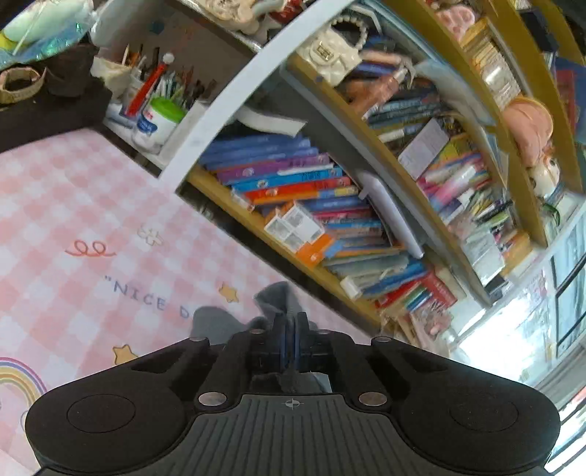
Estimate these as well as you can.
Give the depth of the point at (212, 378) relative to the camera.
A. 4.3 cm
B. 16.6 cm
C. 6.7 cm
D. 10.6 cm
C. 6.7 cm
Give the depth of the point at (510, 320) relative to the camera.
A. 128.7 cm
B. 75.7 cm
A. 128.7 cm
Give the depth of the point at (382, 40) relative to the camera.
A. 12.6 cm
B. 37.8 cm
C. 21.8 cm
B. 37.8 cm
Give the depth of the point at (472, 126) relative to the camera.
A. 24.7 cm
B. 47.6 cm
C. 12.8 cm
B. 47.6 cm
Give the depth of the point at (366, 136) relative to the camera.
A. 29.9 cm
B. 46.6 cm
B. 46.6 cm
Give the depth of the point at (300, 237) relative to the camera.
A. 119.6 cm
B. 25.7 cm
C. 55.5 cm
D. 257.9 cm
C. 55.5 cm
